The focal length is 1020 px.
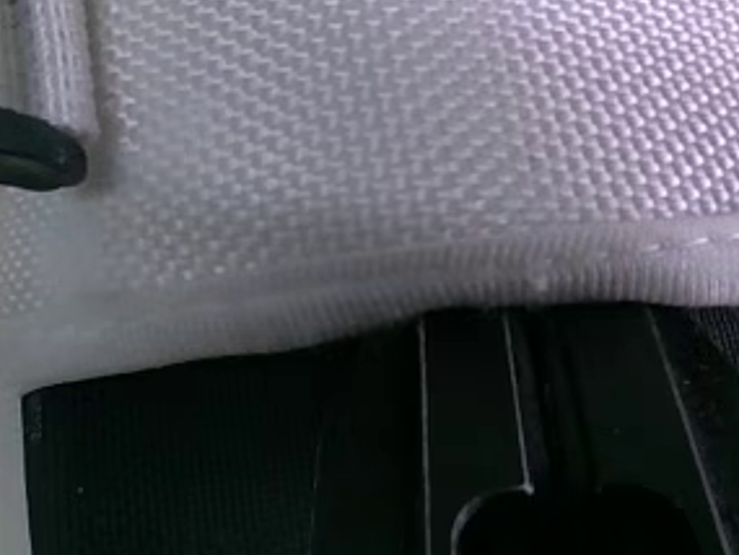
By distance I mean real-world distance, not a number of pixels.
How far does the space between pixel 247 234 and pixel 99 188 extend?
1.4 cm

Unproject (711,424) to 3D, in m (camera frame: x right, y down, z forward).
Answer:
(0.022, 0.009, 0.065)

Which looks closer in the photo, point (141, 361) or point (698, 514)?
point (698, 514)

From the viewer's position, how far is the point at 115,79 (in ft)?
0.27

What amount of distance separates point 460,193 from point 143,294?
27 millimetres

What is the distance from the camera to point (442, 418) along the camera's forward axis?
0.07 metres

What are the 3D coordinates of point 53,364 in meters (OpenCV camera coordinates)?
(-0.026, 0.007, 0.087)

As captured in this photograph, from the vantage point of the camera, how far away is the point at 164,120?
80 mm

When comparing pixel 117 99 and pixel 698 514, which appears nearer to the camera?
pixel 698 514

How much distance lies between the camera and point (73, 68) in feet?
0.27

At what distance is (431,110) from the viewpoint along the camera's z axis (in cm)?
7.3

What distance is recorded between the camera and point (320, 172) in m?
0.07

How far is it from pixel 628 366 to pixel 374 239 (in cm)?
2.0

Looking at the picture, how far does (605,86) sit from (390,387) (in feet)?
0.09

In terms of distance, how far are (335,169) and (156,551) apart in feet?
0.13

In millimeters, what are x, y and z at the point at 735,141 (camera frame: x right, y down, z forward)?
(28, -10, 75)

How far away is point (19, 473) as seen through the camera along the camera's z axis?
0.09 metres

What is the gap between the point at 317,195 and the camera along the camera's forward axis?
2.94 inches

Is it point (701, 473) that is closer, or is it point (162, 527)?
point (701, 473)

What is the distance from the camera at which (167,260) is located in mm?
81
